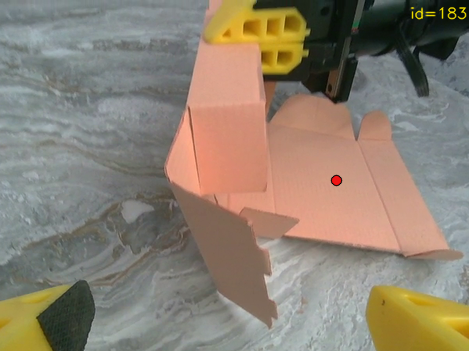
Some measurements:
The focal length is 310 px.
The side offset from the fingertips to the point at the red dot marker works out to 4 inches to the right.
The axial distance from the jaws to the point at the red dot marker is 7 inches.
